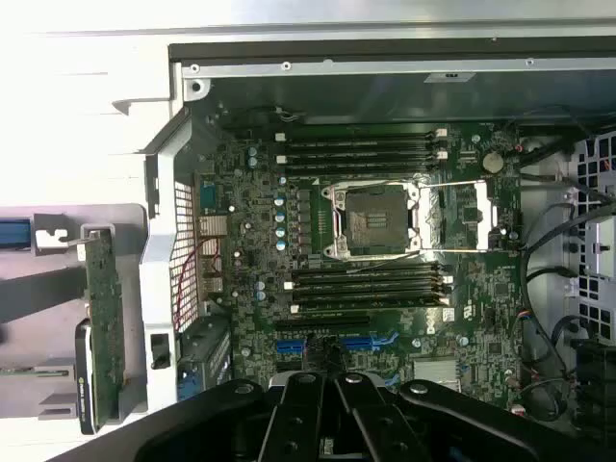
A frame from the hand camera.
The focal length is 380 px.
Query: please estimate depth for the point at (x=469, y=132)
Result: Approximately 14.2in
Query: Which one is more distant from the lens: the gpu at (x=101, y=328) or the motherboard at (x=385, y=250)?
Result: The motherboard
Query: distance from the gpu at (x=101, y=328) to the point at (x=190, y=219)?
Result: Approximately 4.5in
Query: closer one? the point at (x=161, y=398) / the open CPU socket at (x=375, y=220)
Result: The point at (x=161, y=398)
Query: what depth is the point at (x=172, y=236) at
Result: Approximately 8.6in
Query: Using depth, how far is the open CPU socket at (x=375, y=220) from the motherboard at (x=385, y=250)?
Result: Approximately 1.2in
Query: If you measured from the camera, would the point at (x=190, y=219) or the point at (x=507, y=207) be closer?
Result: The point at (x=190, y=219)
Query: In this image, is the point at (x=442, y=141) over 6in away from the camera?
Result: Yes
